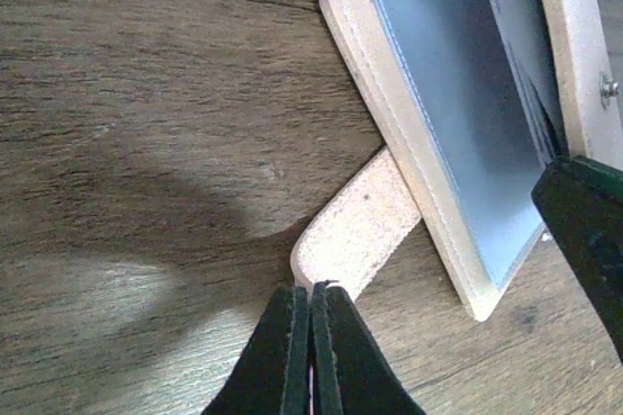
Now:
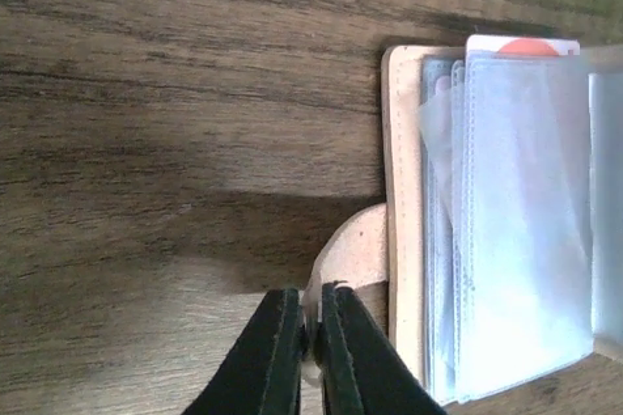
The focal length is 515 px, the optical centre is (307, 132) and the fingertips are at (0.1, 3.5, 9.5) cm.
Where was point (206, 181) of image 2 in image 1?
[125, 95]
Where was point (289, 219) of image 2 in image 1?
[237, 142]
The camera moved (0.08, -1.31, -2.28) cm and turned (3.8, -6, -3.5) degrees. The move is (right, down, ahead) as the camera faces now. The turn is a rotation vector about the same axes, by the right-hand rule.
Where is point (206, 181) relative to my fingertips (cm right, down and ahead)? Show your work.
Same point in image 1: (125, 95)
Lens distortion: small
Corrected for the turn = (125, 95) rotated by (-3.8, 6, 3.5) degrees = (186, 121)
Parallax in y = 121 - 181 = -60 px
Pixels from centre = 121 - 132 = -11 px
Depth = (focal length * move down - pixels from centre * move ahead) / parallax = (515 * (-1.31) - (-11) * (-2.28)) / (-60) = (-674.65 - 25.08) / (-60) = -699.73 / (-60) = 11.7 cm
Right of the camera = (x - centre x) * depth / focal length = (206 - 307) * 11.7 / 515 = -2.3 cm
Down from the camera = (y - centre y) * depth / focal length = (181 - 132) * 11.7 / 515 = 1.1 cm
From the fingertips = (right, down, depth) - fingertips = (-2.3, 1.1, 11.7) - (0.1, 3.5, 9.5) = (-2.4, -2.4, 2.2) cm
If I closed now, would that point be between the fingertips? no
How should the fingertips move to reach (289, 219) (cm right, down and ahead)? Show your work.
Same point in image 1: (237, 142)
Lens distortion: small
Corrected for the turn = (237, 142) rotated by (-3.8, 6, 3.5) degrees = (290, 173)
Parallax in y = 173 - 219 = -46 px
Pixels from centre = 173 - 132 = 41 px
Depth = (focal length * move down - pixels from centre * move ahead) / parallax = (515 * (-1.31) - 41 * (-2.28)) / (-46) = (-674.65 - (-93.48)) / (-46) = -581.17 / (-46) = 12.6 cm
Right of the camera = (x - centre x) * depth / focal length = (289 - 307) * 12.6 / 515 = -0.4 cm
Down from the camera = (y - centre y) * depth / focal length = (219 - 132) * 12.6 / 515 = 2.1 cm
From the fingertips = (right, down, depth) - fingertips = (-0.4, 2.1, 12.6) - (0.1, 3.5, 9.5) = (-0.5, -1.4, 3.1) cm
If I closed now, would that point be between the fingertips? no
